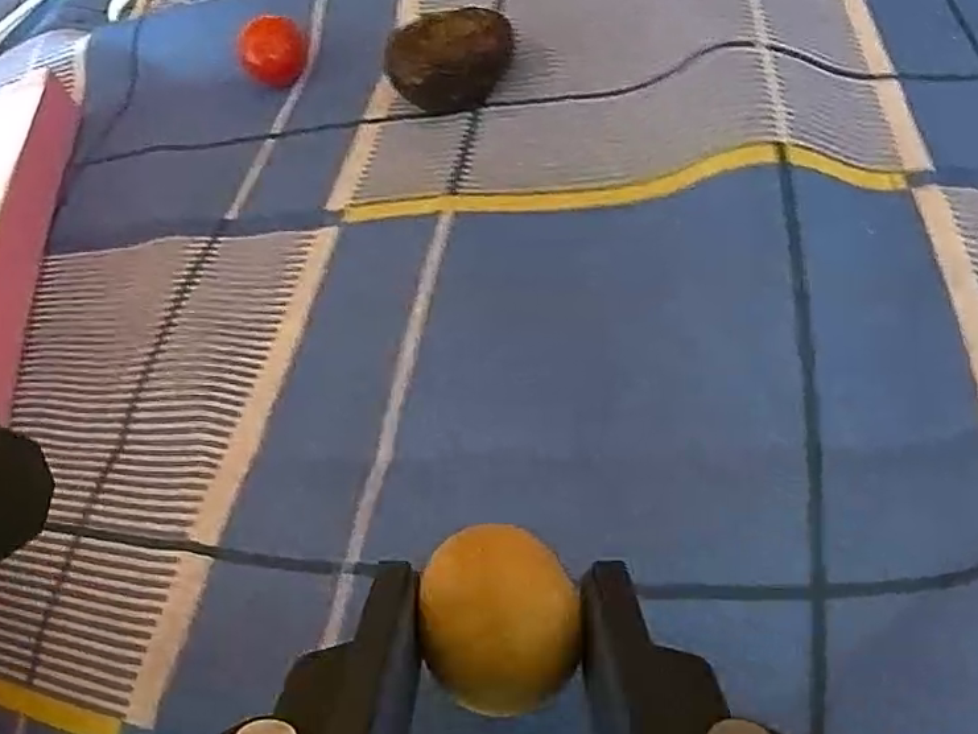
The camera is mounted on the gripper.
### how wide would u say the dark round fruit near (x=446, y=62) is
Measure in centimeters. Round it. Use a full sentence.
A gripper closing on the dark round fruit near (x=446, y=62) needs an opening of about 4 centimetres.

### Is the small round yellowish fruit near (x=498, y=598) or the red cherry tomato near (x=269, y=44) the nearer one? Use a full sentence.
Of the small round yellowish fruit near (x=498, y=598) and the red cherry tomato near (x=269, y=44), nearest the camera position is the small round yellowish fruit.

### How far from the camera would you say the dark round fruit near (x=446, y=62) is (centimeters)? Round it. Use a full sentence.
The camera sees the dark round fruit near (x=446, y=62) at a depth of 24 centimetres.

### Quick check: how far is the dark round fruit near (x=446, y=62) from the small round yellowish fruit near (x=498, y=598) (centimeters)? Round it. Use a full sentence.
The direct distance between the dark round fruit near (x=446, y=62) and the small round yellowish fruit near (x=498, y=598) works out to 18 centimetres.

